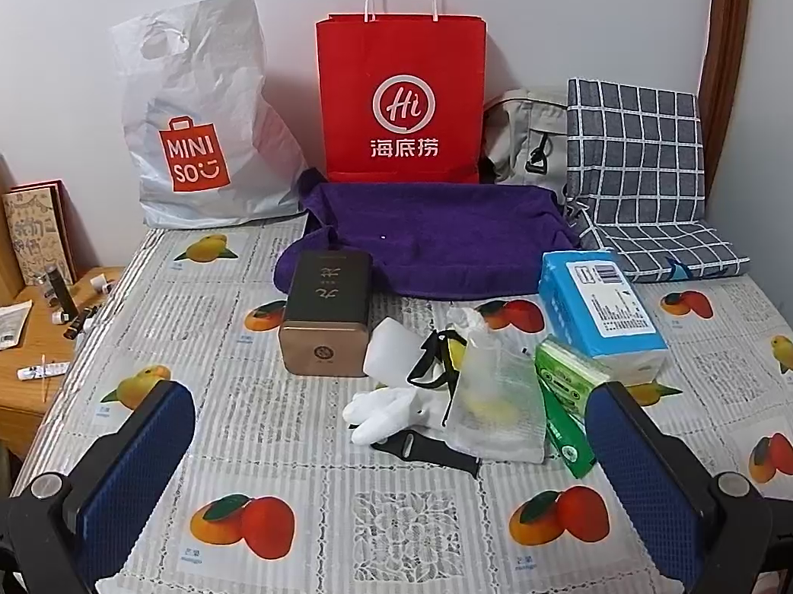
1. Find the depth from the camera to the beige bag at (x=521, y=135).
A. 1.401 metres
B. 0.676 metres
B
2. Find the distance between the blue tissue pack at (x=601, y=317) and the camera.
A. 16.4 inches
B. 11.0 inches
A
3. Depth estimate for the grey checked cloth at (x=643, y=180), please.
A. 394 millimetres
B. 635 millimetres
B
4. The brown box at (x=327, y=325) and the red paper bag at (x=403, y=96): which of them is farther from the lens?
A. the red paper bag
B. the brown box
A
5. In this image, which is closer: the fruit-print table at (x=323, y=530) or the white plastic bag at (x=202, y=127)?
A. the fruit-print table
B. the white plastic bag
A
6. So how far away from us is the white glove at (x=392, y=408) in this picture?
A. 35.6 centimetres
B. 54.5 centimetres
A
